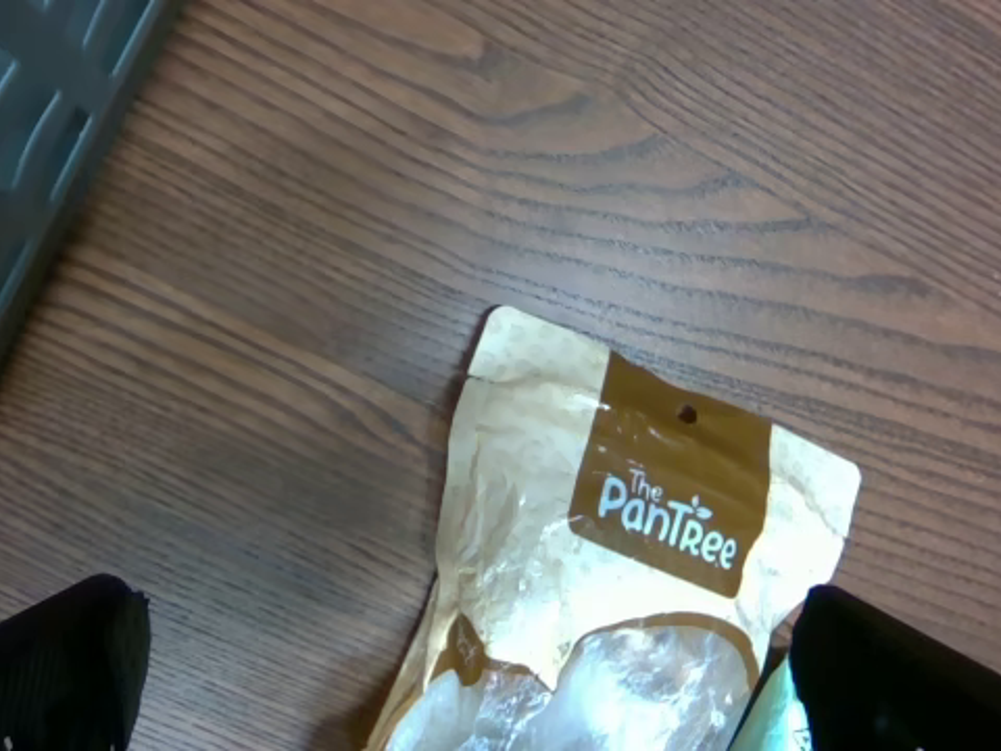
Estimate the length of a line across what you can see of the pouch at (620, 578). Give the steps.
True size ≈ 12.6 cm
Endpoints: (438, 529), (782, 622)
Apparent size = √((782 - 438)² + (622 - 529)²) = 356 px
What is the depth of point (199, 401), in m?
0.229
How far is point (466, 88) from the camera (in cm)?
22.9
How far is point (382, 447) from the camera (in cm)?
23.6
